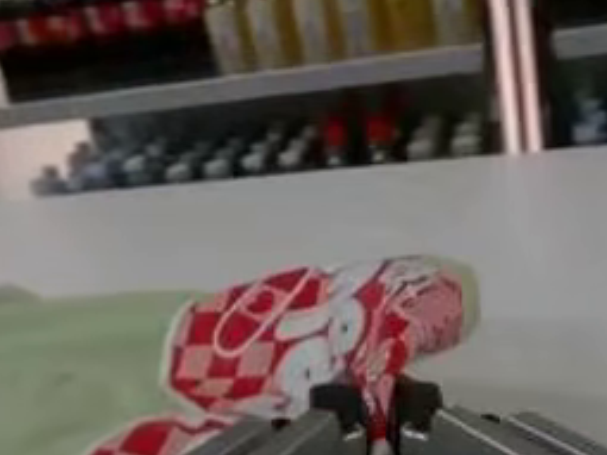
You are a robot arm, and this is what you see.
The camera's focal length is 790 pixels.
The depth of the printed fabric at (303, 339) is 265 millimetres.
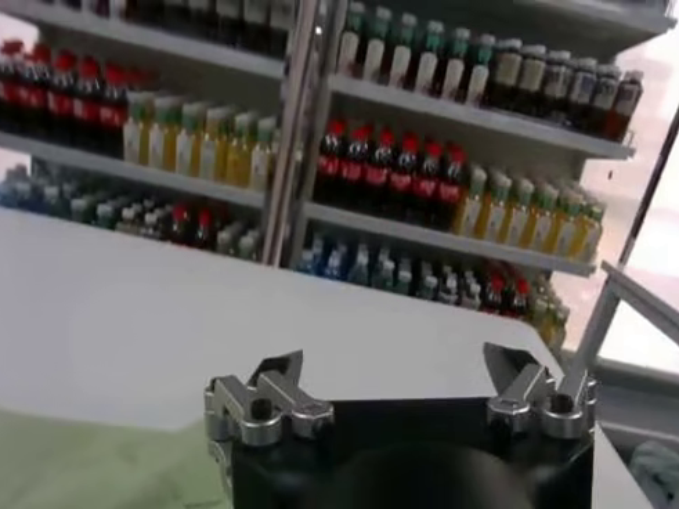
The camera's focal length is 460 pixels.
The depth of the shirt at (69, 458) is 293 millimetres.
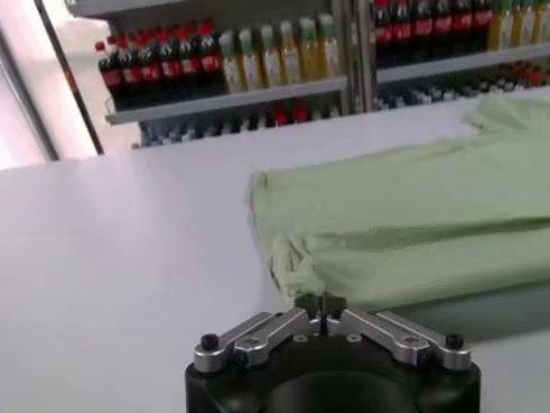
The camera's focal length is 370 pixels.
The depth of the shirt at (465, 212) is 355 millimetres.
